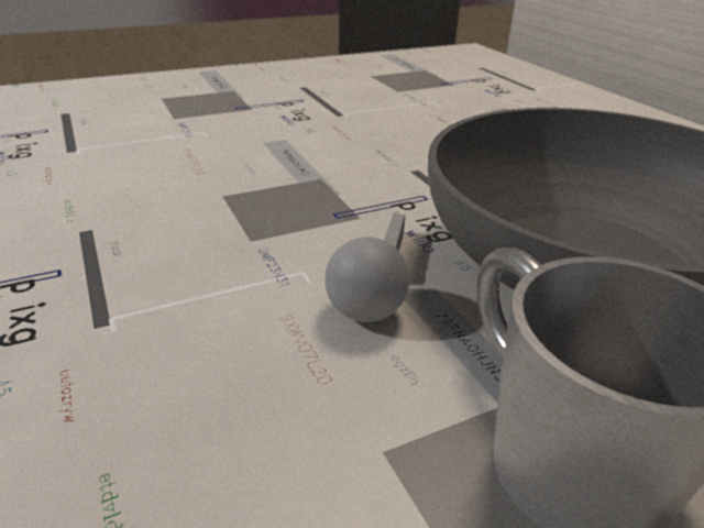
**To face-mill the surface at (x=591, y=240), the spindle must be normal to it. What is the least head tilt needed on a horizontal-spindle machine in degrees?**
90

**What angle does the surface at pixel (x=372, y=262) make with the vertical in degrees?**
57

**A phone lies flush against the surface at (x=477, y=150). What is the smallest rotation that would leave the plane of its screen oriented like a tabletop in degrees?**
69

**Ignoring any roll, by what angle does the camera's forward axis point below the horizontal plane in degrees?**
33

